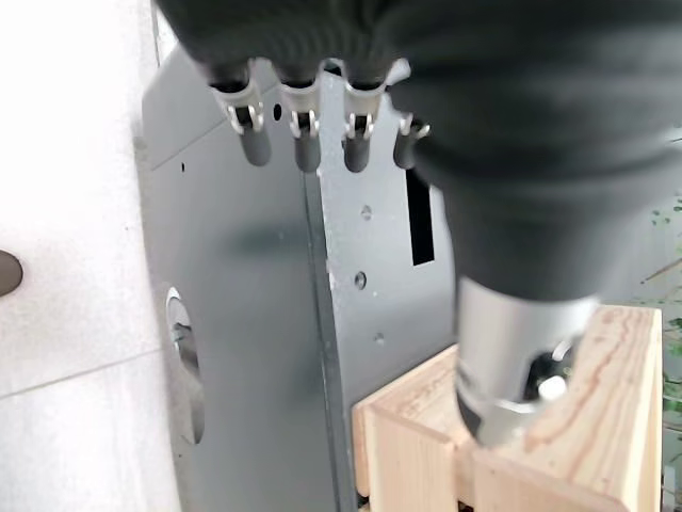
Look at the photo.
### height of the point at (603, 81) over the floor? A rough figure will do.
55 cm

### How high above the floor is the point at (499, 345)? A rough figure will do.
53 cm

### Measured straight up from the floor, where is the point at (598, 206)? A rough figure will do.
55 cm

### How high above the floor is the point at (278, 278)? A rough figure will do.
36 cm

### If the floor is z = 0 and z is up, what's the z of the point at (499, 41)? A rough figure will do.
54 cm

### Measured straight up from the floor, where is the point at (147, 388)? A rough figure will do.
0 cm

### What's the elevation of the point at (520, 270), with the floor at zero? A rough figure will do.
54 cm

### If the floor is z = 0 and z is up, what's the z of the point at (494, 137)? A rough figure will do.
54 cm

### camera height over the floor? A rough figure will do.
56 cm

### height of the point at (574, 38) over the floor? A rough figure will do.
55 cm

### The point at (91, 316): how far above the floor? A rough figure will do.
0 cm

